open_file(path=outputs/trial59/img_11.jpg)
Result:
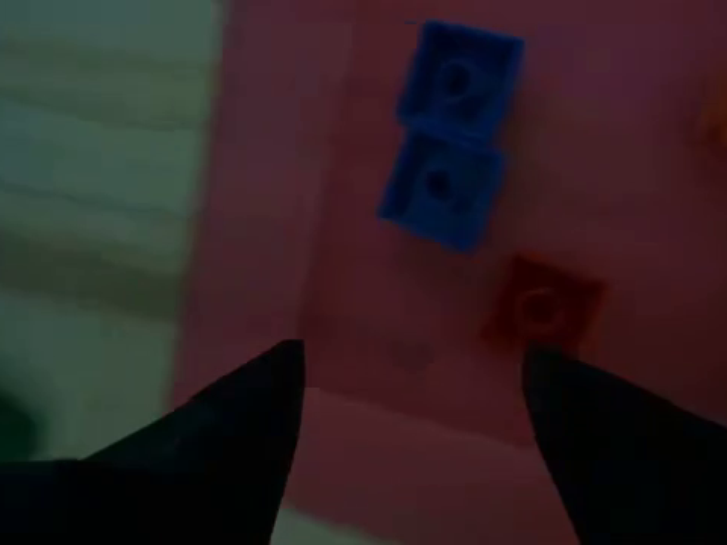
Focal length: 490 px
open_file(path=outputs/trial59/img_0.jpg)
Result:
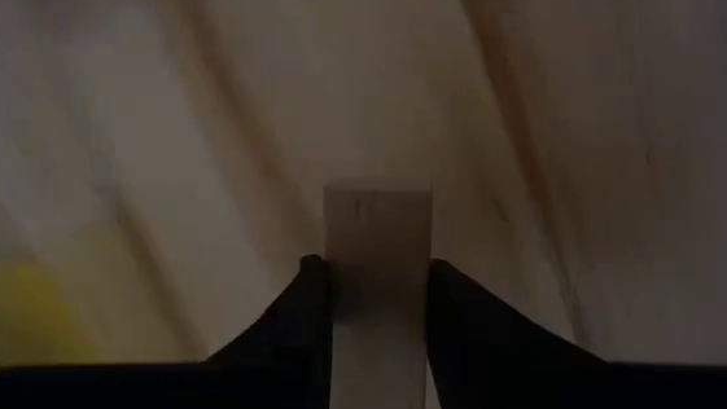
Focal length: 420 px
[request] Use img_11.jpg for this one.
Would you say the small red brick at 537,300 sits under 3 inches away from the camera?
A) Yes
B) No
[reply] B
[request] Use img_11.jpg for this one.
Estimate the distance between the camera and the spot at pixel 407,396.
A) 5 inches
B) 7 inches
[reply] B
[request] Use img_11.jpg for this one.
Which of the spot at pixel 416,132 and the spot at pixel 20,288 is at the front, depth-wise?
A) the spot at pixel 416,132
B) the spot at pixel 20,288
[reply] A
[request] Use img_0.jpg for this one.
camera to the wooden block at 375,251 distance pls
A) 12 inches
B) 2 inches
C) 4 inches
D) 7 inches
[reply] C
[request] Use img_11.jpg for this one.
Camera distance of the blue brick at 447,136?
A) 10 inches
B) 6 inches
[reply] B
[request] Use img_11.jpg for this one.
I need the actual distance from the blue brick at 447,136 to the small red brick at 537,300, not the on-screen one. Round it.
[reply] 2 inches
